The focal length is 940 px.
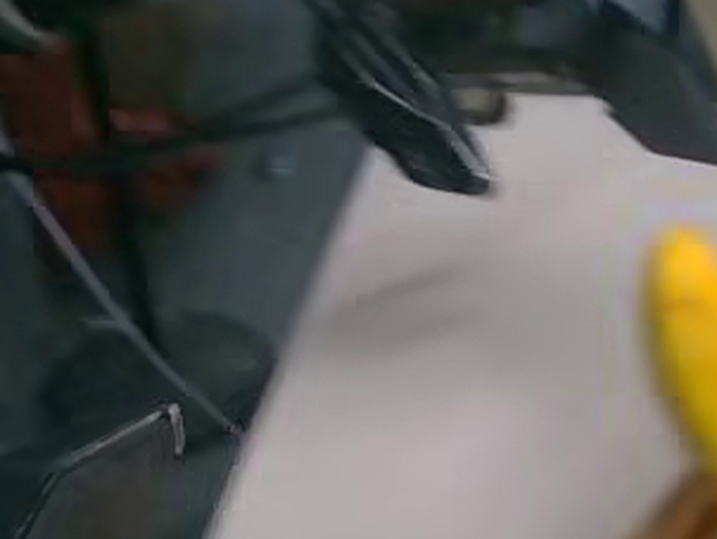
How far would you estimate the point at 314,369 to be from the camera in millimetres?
390

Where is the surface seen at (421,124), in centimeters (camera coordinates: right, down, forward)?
(1.9, -4.2, 28.0)

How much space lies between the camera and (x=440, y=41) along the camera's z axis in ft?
0.94

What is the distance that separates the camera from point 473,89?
29.6cm

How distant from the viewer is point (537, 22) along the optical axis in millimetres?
280

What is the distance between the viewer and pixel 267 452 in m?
0.35

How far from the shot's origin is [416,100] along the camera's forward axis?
28.1cm

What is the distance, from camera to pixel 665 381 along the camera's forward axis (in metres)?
0.19

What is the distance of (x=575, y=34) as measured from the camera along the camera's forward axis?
0.931ft

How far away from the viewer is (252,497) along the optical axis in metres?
0.33

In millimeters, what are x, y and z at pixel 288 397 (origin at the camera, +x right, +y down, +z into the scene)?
(-27, 51, 376)

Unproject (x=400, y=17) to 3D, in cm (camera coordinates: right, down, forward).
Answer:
(1.3, -7.3, 28.4)
